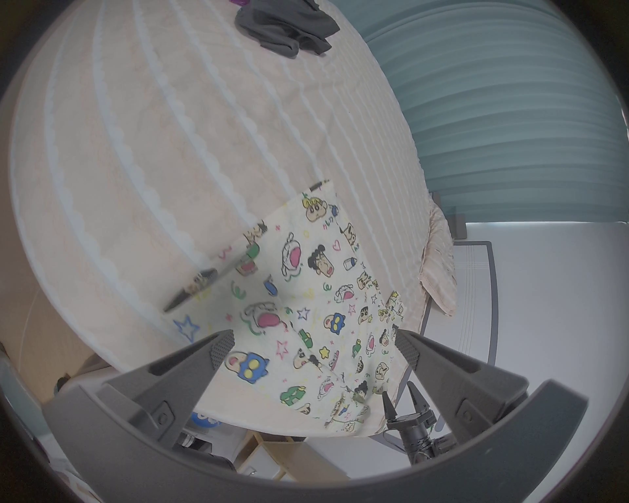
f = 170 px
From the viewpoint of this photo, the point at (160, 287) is 13 cm away.
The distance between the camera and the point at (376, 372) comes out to 41 cm.
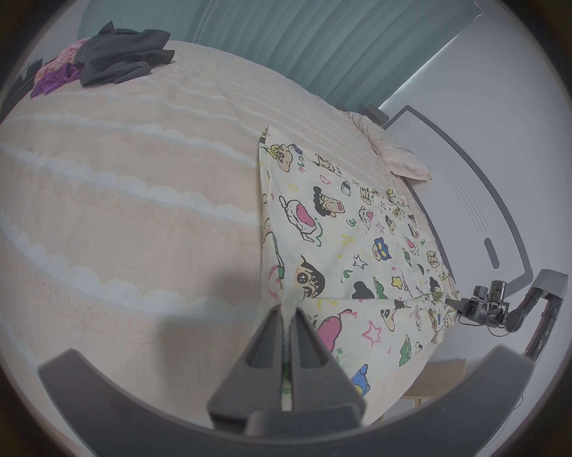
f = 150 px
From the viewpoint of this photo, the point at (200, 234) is 10 cm away.
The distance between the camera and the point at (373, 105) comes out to 116 cm.
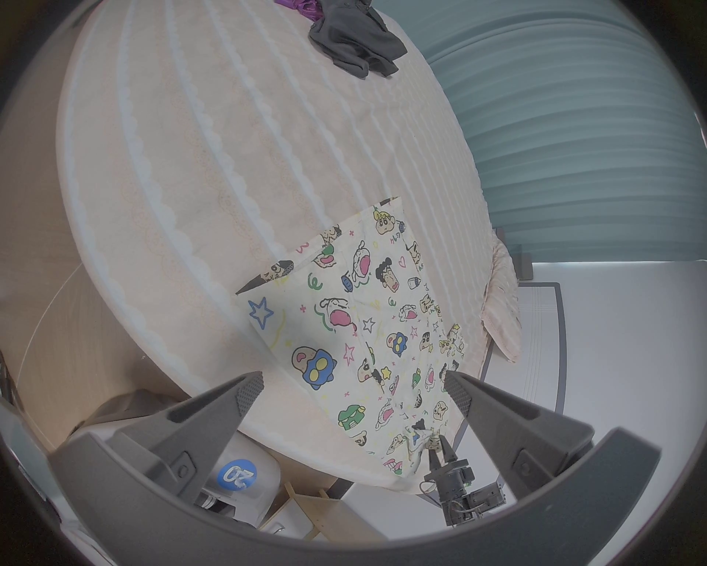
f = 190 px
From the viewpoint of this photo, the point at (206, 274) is 15 cm away.
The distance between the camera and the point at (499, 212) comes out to 124 cm.
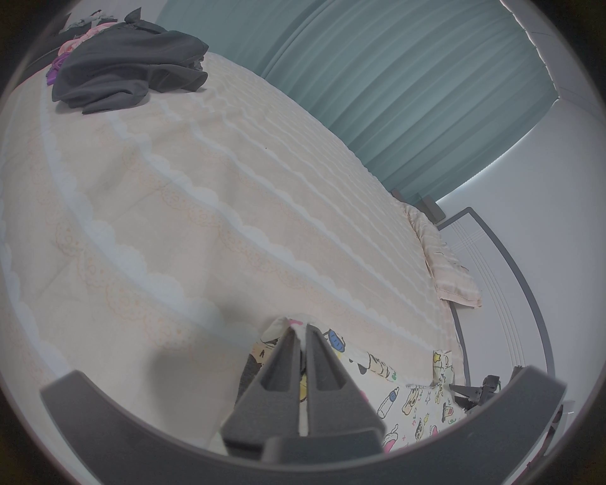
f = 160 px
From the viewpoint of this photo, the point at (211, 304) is 9 cm away.
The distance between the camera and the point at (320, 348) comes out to 7 cm.
